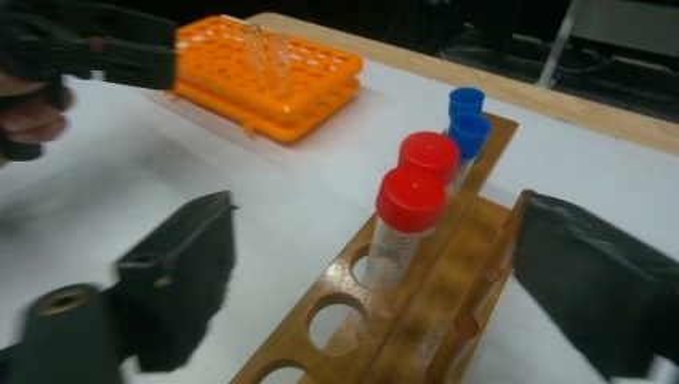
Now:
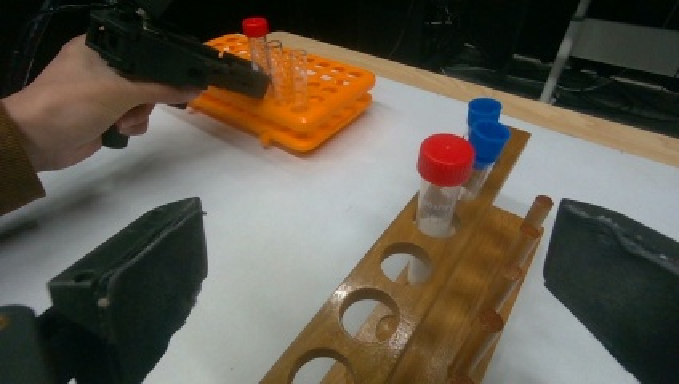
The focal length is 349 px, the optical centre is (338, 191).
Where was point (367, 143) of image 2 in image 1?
[354, 131]
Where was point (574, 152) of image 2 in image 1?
[567, 139]
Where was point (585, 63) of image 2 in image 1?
[586, 42]
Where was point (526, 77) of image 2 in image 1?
[526, 57]
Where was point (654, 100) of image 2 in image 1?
[655, 80]
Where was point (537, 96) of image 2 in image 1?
[535, 78]
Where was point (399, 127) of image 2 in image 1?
[388, 113]
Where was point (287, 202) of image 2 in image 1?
[270, 194]
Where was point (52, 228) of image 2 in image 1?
[27, 222]
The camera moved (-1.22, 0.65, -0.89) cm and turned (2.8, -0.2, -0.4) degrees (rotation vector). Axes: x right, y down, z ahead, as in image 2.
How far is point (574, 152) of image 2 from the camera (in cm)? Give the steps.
In image 1: (567, 139)
Lens distortion: small
Without the rotation = (567, 139) rotated by (-2.8, 0.2, 0.4) degrees = (568, 158)
Parallax in x = 568 − 574 = -6 px, too small to triangulate
Depth ≈ 34.3 cm
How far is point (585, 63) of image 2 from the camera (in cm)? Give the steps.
In image 1: (586, 42)
Lens distortion: small
Without the rotation = (586, 42) rotated by (-2.8, 0.2, 0.4) degrees = (584, 63)
Parallax in x = 584 − 585 = -1 px, too small to triangulate
Depth ≈ 175.8 cm
